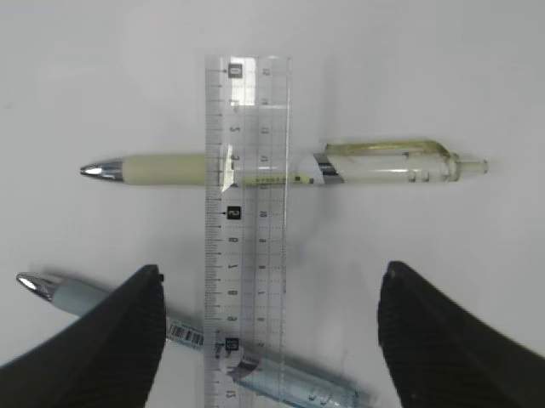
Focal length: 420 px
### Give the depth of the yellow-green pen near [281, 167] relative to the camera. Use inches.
6.0

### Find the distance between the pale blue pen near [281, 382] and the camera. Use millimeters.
164

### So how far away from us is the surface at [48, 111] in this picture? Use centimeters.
15.6

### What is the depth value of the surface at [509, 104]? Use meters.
0.159

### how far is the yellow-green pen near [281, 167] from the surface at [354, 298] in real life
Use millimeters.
63

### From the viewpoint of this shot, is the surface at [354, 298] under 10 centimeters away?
no

